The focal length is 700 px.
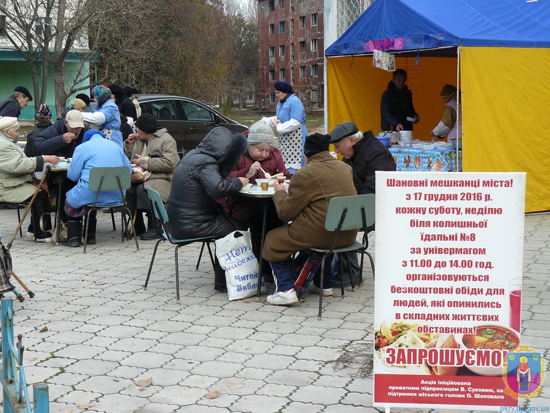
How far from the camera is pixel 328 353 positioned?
4641 mm

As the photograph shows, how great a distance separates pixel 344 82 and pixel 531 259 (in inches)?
215

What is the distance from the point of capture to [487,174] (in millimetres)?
3330

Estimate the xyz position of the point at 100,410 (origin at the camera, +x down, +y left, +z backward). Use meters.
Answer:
(1.11, 0.95, -3.81)

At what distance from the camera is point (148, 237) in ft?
28.0

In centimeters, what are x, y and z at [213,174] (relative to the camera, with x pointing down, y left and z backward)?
(-26, 51, -584)

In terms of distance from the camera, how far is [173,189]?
19.7 ft

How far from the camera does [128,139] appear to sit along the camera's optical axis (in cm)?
895

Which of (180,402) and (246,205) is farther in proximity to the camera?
(246,205)

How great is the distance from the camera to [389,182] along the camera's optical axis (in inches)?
134

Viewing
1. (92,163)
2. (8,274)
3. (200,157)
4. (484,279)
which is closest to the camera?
(484,279)

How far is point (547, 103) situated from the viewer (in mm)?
9633

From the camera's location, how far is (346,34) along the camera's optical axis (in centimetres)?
1077

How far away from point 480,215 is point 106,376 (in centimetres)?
244

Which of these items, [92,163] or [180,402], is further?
[92,163]

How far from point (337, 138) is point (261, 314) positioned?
1.70 m

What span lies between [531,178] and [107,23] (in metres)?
12.9

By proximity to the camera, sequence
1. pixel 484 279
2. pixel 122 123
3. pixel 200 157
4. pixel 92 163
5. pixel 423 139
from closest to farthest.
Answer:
pixel 484 279
pixel 200 157
pixel 92 163
pixel 122 123
pixel 423 139

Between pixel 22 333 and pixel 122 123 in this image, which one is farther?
pixel 122 123

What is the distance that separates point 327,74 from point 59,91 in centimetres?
1008

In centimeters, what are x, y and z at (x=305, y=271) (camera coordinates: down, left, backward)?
(54, -25, -576)

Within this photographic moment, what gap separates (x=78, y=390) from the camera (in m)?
4.09

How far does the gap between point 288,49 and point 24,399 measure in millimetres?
67945
